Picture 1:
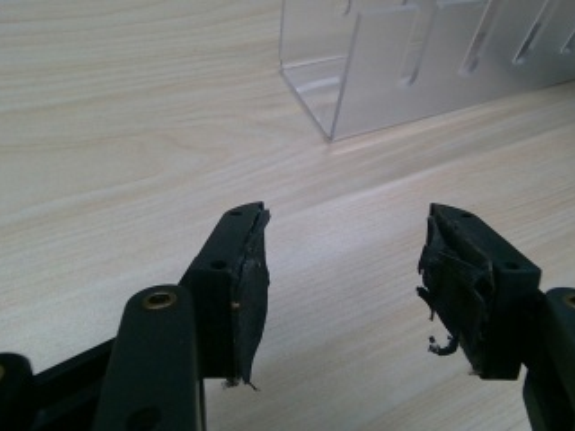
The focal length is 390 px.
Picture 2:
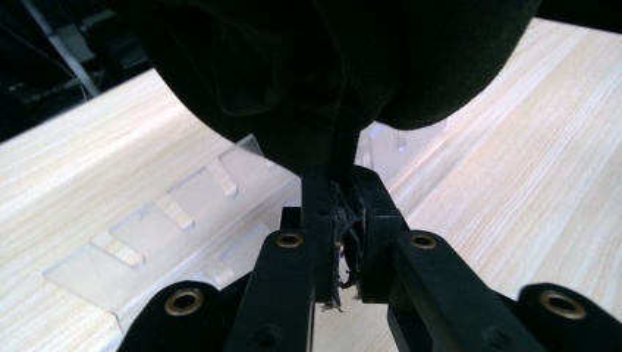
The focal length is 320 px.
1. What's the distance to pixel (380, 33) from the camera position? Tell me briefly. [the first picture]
The camera is 152 millimeters from pixel (380, 33).
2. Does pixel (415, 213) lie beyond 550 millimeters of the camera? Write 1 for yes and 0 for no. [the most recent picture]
0
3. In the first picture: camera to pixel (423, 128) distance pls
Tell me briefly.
That's 215 millimeters.
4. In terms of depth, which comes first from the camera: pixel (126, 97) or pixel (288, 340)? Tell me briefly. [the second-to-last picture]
Pixel (288, 340) sits closer.
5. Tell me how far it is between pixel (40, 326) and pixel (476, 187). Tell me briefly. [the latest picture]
I get 339 millimeters.
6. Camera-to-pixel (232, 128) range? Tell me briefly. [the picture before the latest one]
Around 202 millimeters.
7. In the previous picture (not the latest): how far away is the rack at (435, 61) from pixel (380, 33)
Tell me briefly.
Somewhere around 44 millimeters.
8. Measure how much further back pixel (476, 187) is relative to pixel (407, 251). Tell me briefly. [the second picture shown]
Pixel (476, 187) is 182 millimeters farther back.
